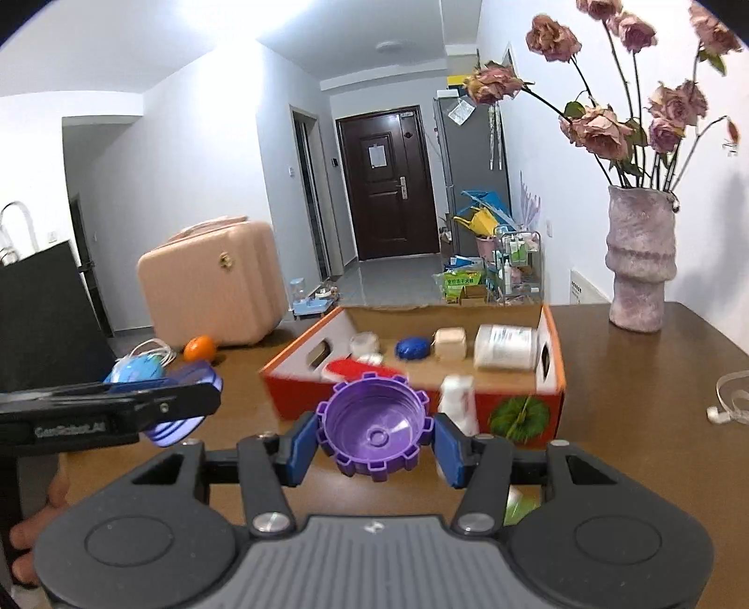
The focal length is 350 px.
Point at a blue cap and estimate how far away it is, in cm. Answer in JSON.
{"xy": [412, 348], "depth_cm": 51.2}
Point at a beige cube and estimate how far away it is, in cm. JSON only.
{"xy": [451, 343], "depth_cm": 48.5}
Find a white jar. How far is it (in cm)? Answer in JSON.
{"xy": [504, 348], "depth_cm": 42.9}
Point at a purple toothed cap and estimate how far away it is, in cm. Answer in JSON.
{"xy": [373, 429], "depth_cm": 14.5}
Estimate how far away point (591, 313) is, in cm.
57.4
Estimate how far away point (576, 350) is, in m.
0.463
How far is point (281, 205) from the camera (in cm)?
288.9
